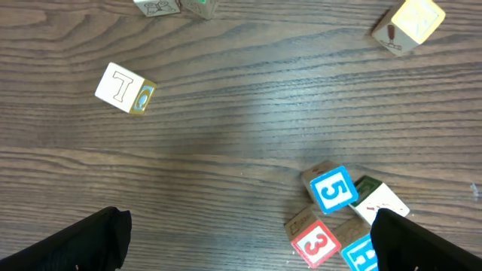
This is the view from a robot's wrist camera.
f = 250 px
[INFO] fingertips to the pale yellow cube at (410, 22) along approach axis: 13 centimetres.
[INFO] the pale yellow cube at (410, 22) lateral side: Right.
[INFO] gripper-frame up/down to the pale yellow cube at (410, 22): Up 7 centimetres.
